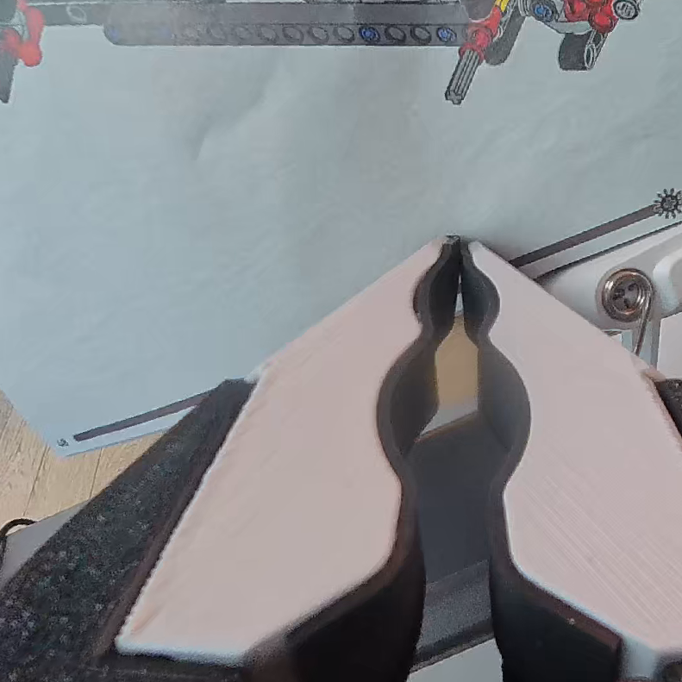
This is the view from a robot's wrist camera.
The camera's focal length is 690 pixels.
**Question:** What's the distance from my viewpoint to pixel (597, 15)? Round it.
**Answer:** 13 centimeters

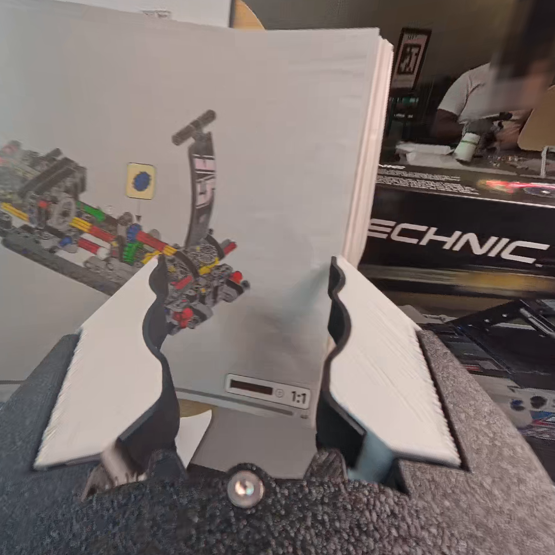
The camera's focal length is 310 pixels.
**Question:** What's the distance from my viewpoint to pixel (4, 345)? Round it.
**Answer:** 17 centimeters

